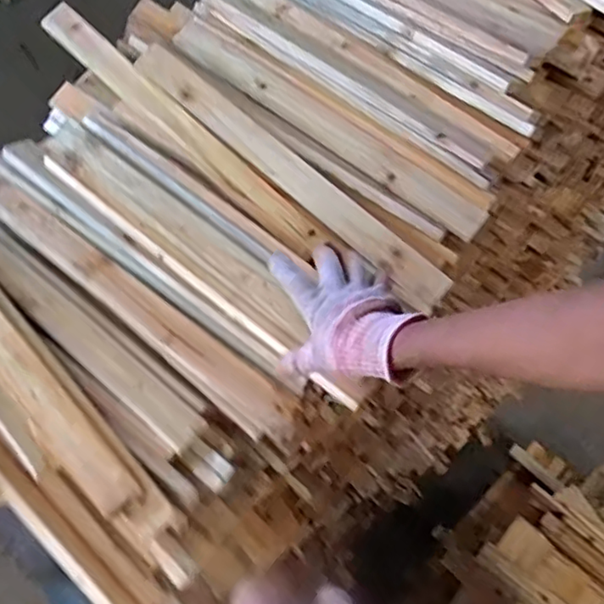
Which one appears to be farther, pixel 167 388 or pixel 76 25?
pixel 76 25

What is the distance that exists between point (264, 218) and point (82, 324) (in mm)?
249

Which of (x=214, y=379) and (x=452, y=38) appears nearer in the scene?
(x=214, y=379)

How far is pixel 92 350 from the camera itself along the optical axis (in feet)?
2.293

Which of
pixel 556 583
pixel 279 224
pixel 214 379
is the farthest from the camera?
pixel 556 583

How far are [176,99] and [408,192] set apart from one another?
0.320 meters

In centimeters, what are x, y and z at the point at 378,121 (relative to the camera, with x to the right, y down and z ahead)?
(9.9, -23.2, 79.1)

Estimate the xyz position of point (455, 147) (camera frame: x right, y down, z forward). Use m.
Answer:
(0.190, -0.191, 0.760)

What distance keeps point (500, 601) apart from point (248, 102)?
996mm

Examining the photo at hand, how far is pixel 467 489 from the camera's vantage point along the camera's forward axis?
2.229 meters

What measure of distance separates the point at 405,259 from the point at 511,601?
0.796 meters

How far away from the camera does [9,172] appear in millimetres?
792

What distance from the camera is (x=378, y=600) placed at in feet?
5.762

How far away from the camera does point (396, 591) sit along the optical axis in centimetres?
178.5

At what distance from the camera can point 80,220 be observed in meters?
0.764

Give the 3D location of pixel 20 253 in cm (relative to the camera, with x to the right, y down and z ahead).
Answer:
(-35.6, -6.2, 78.0)

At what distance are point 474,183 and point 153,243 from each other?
39.8 cm

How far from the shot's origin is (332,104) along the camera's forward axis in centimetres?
81.0

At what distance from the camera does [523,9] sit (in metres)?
0.849

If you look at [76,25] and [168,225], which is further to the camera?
[76,25]

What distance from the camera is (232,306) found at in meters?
0.703

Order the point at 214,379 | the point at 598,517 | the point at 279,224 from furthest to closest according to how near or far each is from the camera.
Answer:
1. the point at 598,517
2. the point at 279,224
3. the point at 214,379

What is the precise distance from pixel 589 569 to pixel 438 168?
1.492 m
